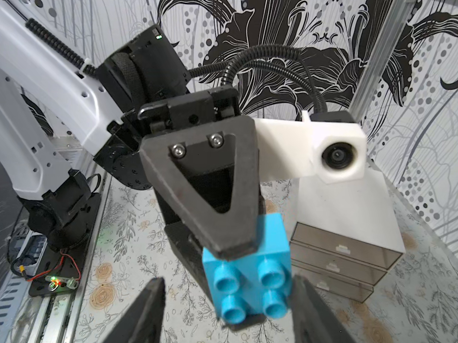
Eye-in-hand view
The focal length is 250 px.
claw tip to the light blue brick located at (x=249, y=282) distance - 0.4in
